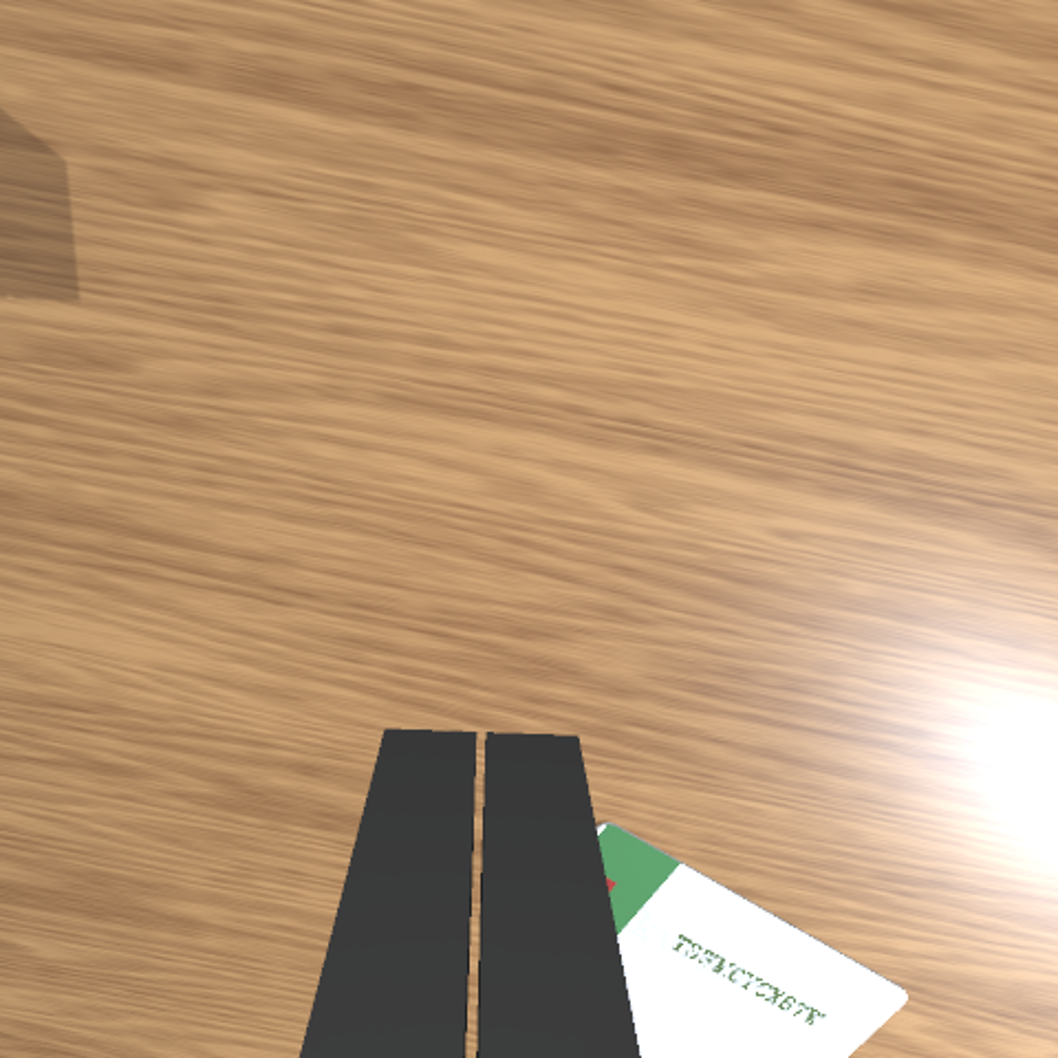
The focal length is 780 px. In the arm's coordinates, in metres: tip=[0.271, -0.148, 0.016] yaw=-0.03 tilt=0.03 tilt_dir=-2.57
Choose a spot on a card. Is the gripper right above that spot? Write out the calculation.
Card: at (730, 968)
Spot straight below the gripper: (496, 579)
Offset right in the picture ≈ 0.057 m
Offset up in the picture ≈ -0.094 m
Picture right, in the arm's axes = (cos(yaw), sin(yaw)) = (cos(-0.03), sin(-0.03)) = (1.000, -0.030)
Picture up, in the arm's axes = (-sin(yaw), cos(yaw)) = (0.030, 1.000)
Move = offset right × picture right + offset up × picture up = 0.057 × (1.000, -0.030) + (-0.094) × (0.030, 1.000) = (0.054, -0.096) m
New position = tip + move = (0.271, -0.148) + (0.054, -0.096) = (0.325, -0.244) m
Distance to move = √(0.054² + (-0.096)²) = 0.110 m
Lined up (within 0.02 m)? 0.110 ≥ 0.02, so no
